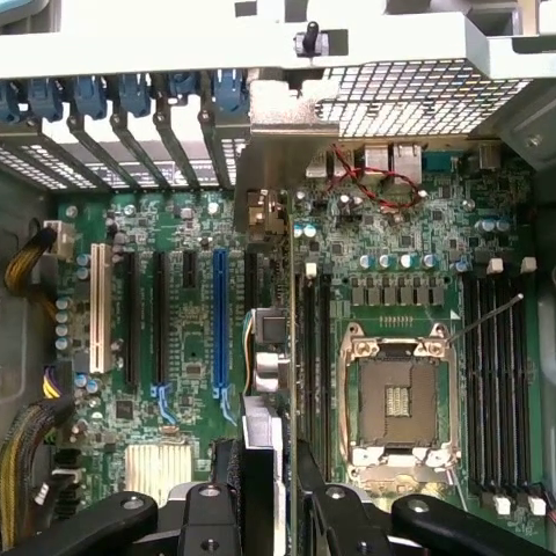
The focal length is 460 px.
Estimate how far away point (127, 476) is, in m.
0.303
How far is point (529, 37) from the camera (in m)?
0.172
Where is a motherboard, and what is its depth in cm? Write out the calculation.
Position in the image: (414, 405)
Edges: (56, 348), (538, 348)
Size in the image = 538 - 56 = 482 px
Actual size ≈ 31.8 cm
Distance from the camera = focal length × actual size / size in the image = 460 × 31.8 / 482 = 30.3 cm
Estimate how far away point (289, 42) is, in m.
0.163
